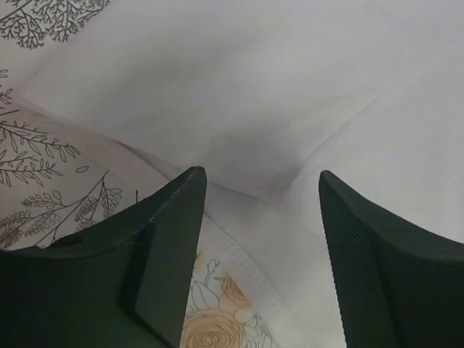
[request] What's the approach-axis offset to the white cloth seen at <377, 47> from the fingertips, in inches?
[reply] About 2.1in
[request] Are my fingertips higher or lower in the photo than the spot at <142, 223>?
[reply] Higher
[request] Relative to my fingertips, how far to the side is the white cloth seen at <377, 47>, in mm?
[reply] 54mm to the right
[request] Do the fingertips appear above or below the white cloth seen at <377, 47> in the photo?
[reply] Below
